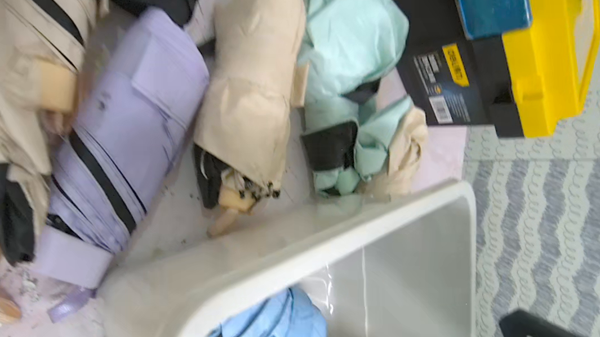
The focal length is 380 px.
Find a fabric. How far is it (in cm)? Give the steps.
Location: (244, 118)
Endpoints: (212, 77), (293, 91)
Size in pixels = √((293 - 212)² + (91 - 77)²) = 82 px
True size ≈ 6.0 cm
Depth = focal length · true size / size in pixels = 380 · 6.0 / 82 = 27.8 cm
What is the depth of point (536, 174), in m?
0.652
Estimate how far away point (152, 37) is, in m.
0.221
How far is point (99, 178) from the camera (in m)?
0.217
